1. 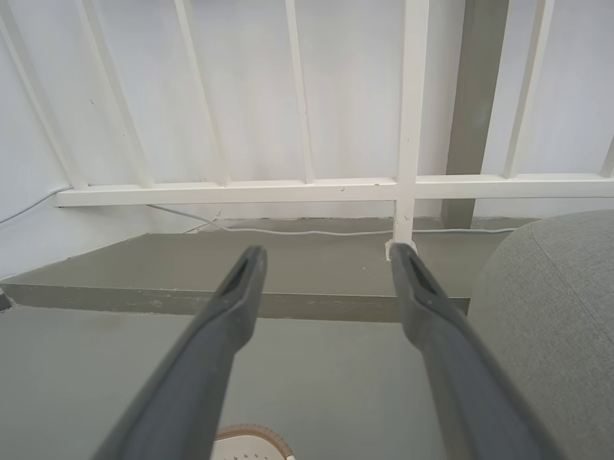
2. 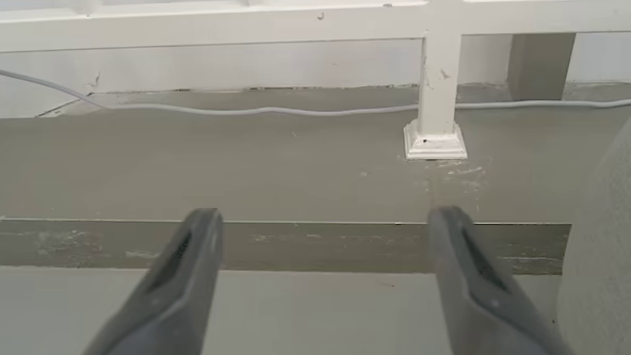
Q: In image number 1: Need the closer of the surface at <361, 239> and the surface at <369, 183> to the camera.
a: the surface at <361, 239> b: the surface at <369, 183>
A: b: the surface at <369, 183>
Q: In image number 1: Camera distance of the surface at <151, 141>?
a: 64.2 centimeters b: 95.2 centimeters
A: b: 95.2 centimeters
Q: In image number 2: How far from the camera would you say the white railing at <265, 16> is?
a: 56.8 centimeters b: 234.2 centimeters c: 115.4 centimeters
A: a: 56.8 centimeters
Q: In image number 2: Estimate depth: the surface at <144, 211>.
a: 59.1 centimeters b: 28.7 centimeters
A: a: 59.1 centimeters
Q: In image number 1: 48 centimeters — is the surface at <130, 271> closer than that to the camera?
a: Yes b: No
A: b: No
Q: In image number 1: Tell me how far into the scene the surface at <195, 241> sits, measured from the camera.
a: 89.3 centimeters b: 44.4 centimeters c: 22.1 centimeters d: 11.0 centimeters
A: a: 89.3 centimeters
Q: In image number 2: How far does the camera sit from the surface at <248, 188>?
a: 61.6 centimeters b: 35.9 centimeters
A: a: 61.6 centimeters
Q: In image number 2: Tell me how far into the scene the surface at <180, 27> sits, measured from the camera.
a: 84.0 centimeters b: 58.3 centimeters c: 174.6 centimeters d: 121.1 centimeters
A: b: 58.3 centimeters
